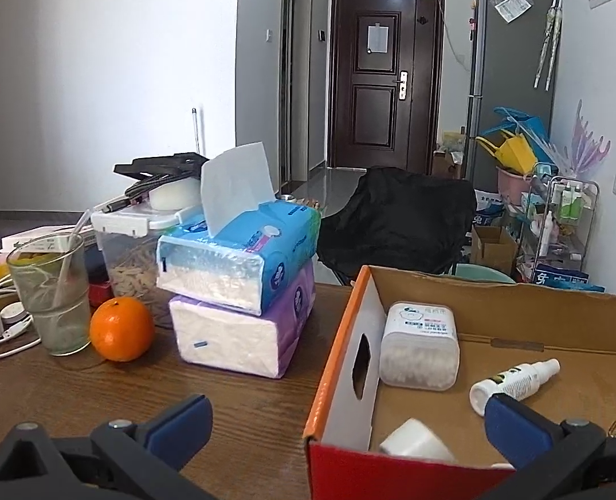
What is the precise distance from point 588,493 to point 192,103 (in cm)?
285.0

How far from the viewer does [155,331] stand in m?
0.427

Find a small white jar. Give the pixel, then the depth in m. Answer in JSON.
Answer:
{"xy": [412, 443], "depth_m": 0.220}

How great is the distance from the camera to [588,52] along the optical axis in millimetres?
1741

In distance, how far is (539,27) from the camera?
7.357 feet

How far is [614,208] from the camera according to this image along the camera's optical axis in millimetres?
1445

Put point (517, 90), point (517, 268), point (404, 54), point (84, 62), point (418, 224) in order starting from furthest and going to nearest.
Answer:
point (404, 54)
point (84, 62)
point (517, 90)
point (517, 268)
point (418, 224)

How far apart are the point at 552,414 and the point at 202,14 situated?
277.9cm

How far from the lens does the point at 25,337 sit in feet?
1.351

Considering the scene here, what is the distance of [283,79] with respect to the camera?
3460 mm

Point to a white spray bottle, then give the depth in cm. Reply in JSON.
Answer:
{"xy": [516, 377], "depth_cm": 30.3}

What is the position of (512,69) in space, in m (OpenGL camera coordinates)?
(1.309, 1.236, -2.426)

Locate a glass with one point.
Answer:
(50, 303)

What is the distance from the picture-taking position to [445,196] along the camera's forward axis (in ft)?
5.051

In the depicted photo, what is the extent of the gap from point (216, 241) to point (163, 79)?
105.37 inches

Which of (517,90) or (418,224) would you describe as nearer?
(418,224)

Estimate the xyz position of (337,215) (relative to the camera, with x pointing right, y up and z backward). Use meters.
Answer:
(0.113, 0.134, -1.637)

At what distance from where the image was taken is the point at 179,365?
37.7 centimetres

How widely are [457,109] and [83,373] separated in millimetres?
4477

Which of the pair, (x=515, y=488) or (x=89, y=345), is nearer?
(x=515, y=488)
